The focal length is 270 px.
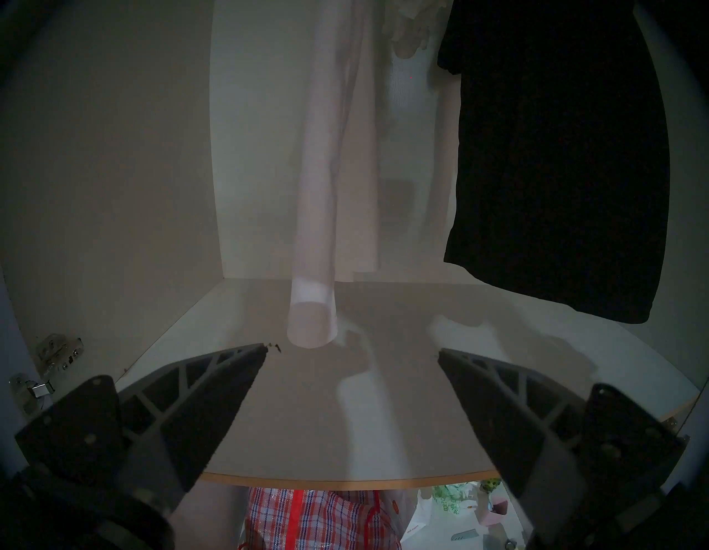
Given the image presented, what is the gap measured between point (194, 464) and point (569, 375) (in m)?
0.53

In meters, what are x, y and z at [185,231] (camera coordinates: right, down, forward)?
(-0.364, -0.096, 0.548)

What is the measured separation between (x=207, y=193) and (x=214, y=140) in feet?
0.42

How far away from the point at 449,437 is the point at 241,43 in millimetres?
842

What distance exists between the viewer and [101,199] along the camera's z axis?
1.055 ft

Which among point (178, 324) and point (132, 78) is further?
point (178, 324)

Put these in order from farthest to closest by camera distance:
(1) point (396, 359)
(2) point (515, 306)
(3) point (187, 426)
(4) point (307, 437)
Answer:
(2) point (515, 306) > (1) point (396, 359) > (4) point (307, 437) > (3) point (187, 426)

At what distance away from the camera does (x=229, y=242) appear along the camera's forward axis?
27.18 inches

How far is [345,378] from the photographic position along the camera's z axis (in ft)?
1.31

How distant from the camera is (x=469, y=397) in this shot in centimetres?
9.0

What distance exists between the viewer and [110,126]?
31.2 cm

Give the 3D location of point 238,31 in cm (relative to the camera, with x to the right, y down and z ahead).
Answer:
(-26.4, -56.1, 50.8)

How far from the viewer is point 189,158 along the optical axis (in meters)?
0.53

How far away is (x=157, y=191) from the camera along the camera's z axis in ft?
1.47

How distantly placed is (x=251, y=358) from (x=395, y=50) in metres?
0.70

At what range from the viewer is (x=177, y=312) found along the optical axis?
538 mm

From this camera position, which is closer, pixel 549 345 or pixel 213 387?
pixel 213 387

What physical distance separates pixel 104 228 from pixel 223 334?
0.27 meters

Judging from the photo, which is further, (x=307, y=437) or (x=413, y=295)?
(x=413, y=295)

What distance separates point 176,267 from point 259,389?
334 mm

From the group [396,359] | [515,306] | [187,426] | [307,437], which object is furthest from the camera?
[515,306]

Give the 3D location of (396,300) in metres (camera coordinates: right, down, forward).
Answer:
(0.106, 0.060, 0.656)

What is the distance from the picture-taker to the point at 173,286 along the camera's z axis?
51.9cm
